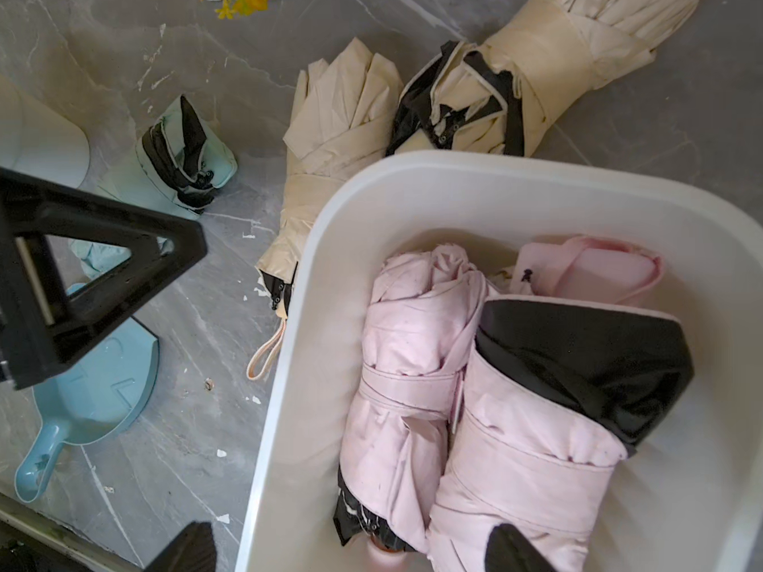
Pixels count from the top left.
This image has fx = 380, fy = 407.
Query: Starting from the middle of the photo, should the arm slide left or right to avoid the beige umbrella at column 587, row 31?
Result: Left.
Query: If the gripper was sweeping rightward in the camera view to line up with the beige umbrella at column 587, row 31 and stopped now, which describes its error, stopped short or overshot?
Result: Stopped short.
